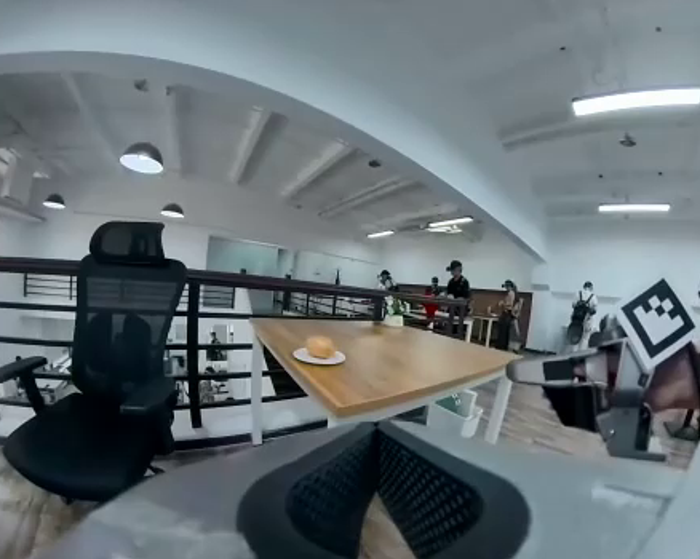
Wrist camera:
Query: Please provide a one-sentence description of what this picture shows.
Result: A wide-angle view from a gripper shows a wooden-topped table with a bun on a white plate, a black office chair beside a dark railing, and several people in the background of a bright indoor space.
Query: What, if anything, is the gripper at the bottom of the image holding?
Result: The gripper is not holding anything.
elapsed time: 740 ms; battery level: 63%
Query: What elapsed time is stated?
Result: 740 ms
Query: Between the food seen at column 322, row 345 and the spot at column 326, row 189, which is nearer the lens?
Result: The food seen at column 322, row 345
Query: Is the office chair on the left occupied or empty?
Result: The office chair is empty.
